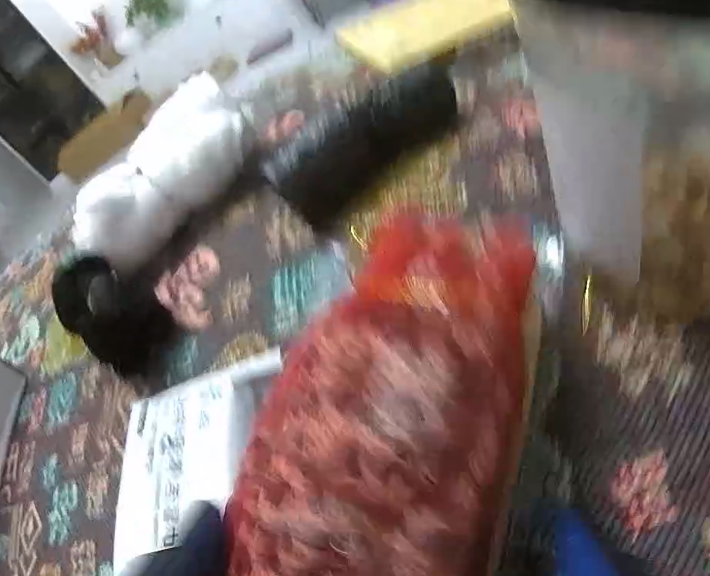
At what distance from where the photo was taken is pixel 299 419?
0.099 meters

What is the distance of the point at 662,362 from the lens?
5.06 inches

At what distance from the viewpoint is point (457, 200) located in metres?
0.212

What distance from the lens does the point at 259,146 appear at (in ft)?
1.118

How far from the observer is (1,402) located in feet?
0.964

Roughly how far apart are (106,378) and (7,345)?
9.73 inches

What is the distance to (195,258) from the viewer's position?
28.7 cm

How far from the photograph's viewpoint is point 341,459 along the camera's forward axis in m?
0.092

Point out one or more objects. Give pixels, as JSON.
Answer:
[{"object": "clear lidded canister", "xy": [673, 122]}, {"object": "red mesh bag", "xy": [372, 485]}]

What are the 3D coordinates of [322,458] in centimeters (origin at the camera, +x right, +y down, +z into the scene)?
(-0.7, 3.4, 9.3)

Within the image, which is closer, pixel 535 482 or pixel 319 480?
pixel 319 480

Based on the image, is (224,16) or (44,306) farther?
(224,16)

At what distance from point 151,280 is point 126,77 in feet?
9.430

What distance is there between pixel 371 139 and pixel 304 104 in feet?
0.488

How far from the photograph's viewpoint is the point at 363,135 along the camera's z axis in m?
0.229

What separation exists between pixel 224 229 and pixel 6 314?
0.367m

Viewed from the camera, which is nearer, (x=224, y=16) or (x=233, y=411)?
(x=233, y=411)

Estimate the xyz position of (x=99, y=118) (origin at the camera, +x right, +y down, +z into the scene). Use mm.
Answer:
(-1494, -1065, 2418)
